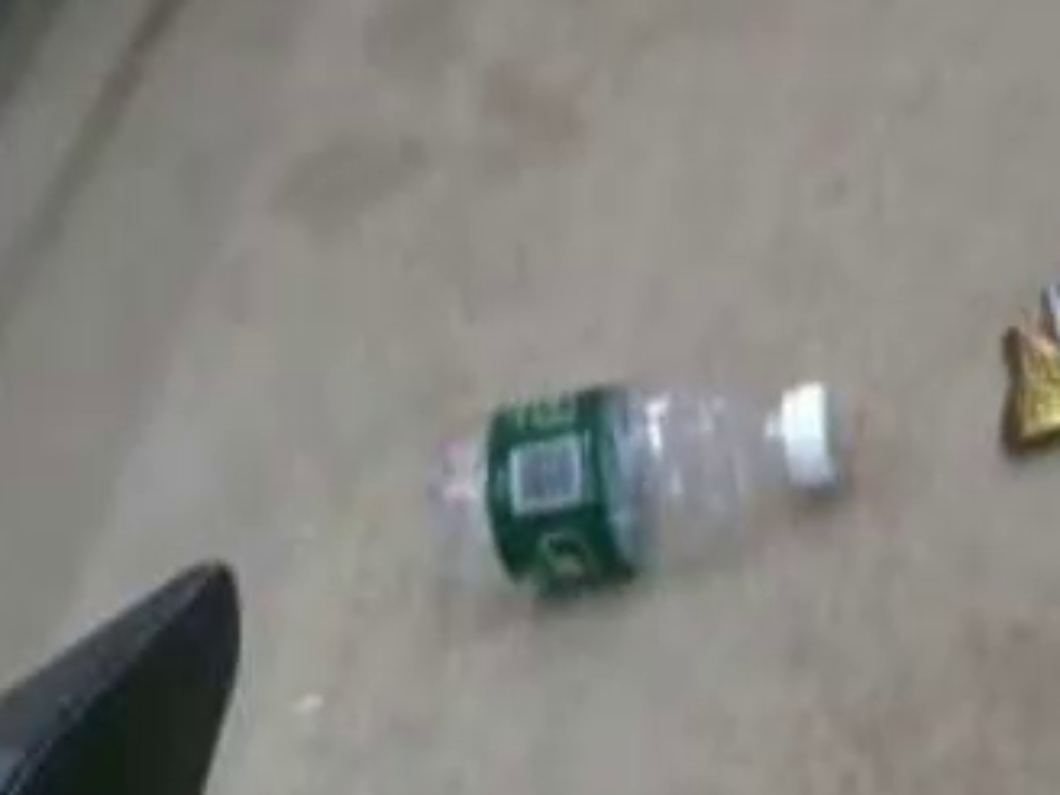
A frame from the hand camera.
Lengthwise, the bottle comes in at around 181 millimeters.
